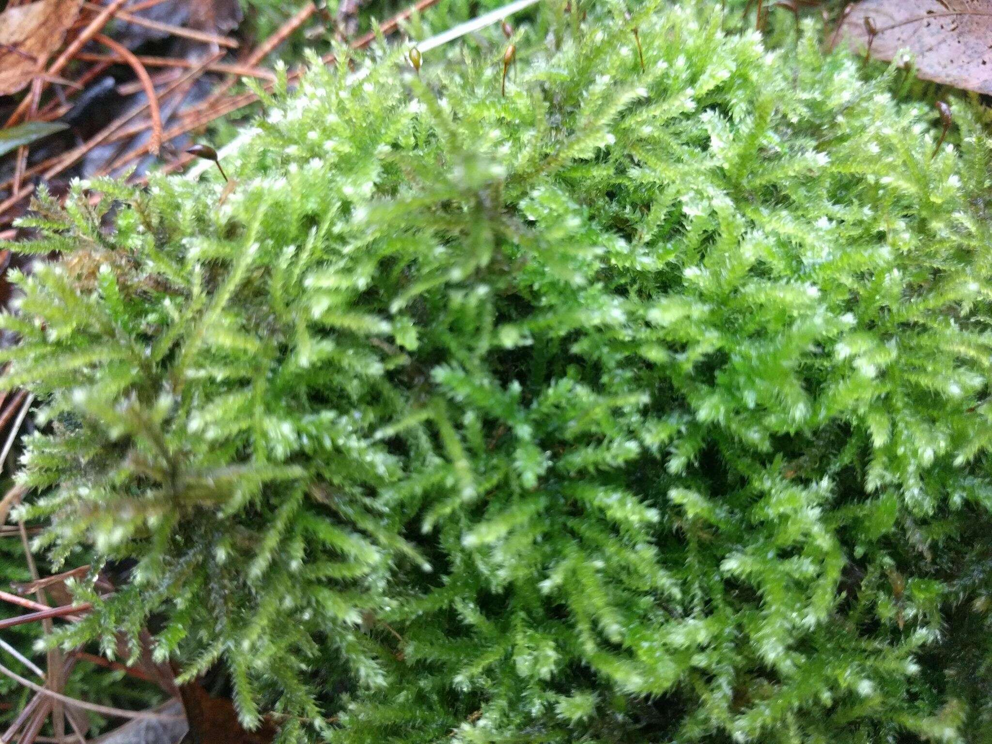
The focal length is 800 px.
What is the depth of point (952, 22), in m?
0.092
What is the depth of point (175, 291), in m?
0.076
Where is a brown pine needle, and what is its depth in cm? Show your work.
Position in the image: (144, 84)
Edges: (102, 34), (161, 146)
Span in the image = √((161 − 102)² + (146 − 34)²) = 127 px
Real span ≈ 1.7 cm
Distance from the camera = focal length × real span / span in the image = 800 × 1.7 / 127 = 10.7 cm
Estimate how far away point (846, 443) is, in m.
0.074
